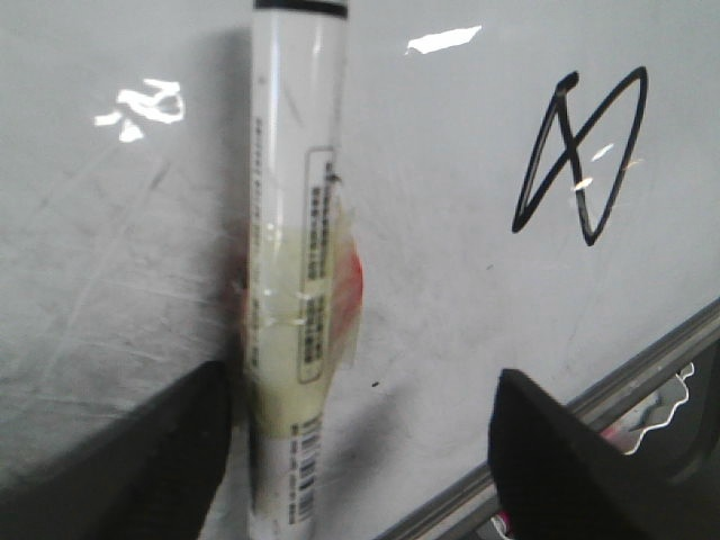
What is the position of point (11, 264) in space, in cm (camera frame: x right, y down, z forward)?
(-6.2, 0.3, 10.0)

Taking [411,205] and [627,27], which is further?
[627,27]

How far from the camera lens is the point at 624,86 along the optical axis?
0.584ft

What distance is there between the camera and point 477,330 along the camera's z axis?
172 millimetres

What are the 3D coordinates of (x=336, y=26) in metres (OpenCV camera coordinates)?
(-0.004, -0.036, 0.090)

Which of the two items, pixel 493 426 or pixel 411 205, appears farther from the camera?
pixel 411 205

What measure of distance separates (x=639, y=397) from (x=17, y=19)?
0.789 ft

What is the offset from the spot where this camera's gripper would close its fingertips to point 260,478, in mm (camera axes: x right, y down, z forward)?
(-21, 15, 0)

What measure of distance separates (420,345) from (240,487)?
6.1 centimetres

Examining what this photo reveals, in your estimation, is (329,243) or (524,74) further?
(524,74)

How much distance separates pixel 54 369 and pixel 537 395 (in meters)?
0.09

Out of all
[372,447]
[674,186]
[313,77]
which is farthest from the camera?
[674,186]

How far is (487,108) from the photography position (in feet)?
0.49

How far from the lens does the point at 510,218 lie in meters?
0.17

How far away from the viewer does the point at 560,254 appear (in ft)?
0.60

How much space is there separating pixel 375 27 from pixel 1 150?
7.8 cm

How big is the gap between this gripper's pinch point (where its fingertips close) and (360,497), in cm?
6.3

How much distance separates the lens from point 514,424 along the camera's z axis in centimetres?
10.0

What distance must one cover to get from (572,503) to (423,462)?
10.2 centimetres

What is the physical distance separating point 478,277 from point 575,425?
7.8 cm

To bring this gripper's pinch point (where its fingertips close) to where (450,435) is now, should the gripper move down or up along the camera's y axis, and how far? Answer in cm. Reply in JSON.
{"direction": "down", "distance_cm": 2.7}

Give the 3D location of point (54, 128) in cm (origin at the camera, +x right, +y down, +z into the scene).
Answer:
(-5.3, -2.1, 9.7)

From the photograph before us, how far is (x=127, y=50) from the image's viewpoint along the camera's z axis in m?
0.10

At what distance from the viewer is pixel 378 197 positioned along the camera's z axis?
0.14 meters

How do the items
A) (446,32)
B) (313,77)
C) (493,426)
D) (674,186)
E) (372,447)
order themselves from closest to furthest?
(313,77) → (493,426) → (446,32) → (372,447) → (674,186)

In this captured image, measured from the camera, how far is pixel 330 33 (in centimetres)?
8.9

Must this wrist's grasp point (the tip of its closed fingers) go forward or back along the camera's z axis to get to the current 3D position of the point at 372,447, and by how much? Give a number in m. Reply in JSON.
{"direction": "forward", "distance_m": 0.045}
